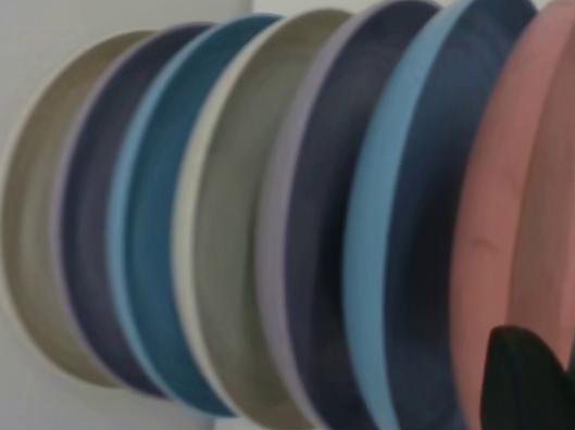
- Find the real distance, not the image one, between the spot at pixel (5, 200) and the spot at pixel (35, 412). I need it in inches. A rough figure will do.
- About 5 inches, straight-line.
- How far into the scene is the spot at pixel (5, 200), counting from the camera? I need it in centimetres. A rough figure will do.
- Maybe 32 centimetres.
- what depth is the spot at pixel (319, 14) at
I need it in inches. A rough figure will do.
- 11 inches from the camera.
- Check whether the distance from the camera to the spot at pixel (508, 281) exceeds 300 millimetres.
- no
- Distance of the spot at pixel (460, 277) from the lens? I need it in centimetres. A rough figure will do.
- 19 centimetres.
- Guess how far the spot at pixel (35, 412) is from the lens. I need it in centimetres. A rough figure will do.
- I'd estimate 35 centimetres.
